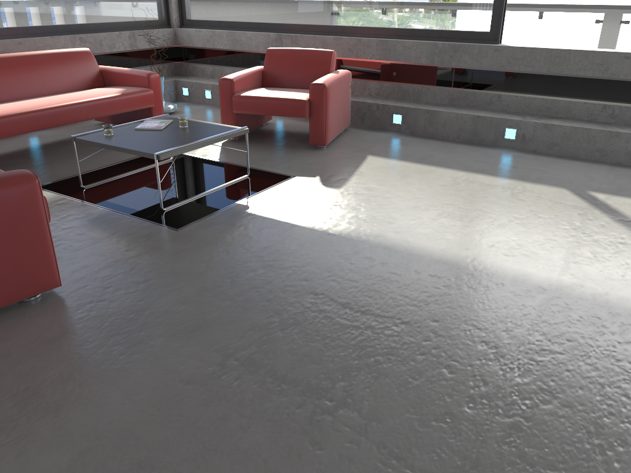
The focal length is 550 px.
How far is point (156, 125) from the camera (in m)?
4.660
